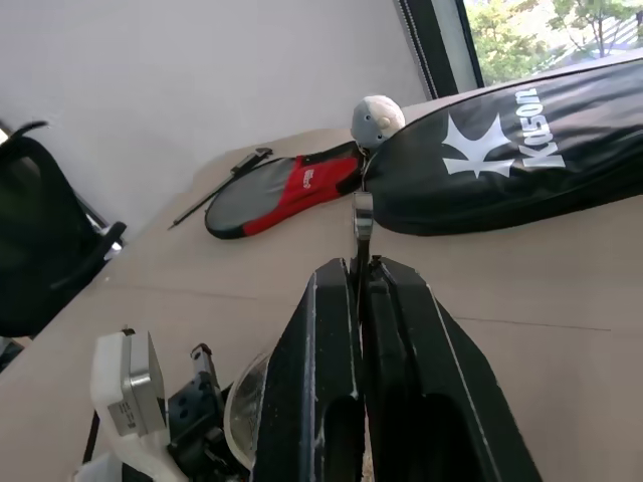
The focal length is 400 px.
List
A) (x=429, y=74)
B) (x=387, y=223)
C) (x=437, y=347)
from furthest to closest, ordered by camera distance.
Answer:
(x=429, y=74) > (x=387, y=223) > (x=437, y=347)

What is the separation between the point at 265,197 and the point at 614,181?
39.1cm

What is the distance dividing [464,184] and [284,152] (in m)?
0.400

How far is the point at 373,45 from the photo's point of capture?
83.4 centimetres

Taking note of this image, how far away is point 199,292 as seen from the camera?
49.1cm

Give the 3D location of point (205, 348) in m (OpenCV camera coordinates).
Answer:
(-0.081, 0.079, 0.290)

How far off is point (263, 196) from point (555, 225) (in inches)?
14.26

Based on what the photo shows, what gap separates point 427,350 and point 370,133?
1.497 feet

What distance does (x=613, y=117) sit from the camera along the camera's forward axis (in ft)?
1.077

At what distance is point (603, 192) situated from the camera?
0.309 m

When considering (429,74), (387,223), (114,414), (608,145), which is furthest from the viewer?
(429,74)

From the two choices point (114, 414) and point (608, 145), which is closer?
point (114, 414)

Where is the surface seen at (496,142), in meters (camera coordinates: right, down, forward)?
(0.174, -0.096, 0.380)

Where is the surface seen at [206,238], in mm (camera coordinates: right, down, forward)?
(-164, -4, 590)

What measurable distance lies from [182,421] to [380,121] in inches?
15.36

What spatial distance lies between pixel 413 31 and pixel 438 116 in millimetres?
439

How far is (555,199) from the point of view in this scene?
318 millimetres

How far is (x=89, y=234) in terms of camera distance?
2.995 feet

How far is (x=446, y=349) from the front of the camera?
0.063 m

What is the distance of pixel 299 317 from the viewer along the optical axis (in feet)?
0.229

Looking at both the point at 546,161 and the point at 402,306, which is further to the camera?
the point at 546,161

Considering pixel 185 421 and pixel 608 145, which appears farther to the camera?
pixel 608 145

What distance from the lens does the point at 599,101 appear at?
35.0cm
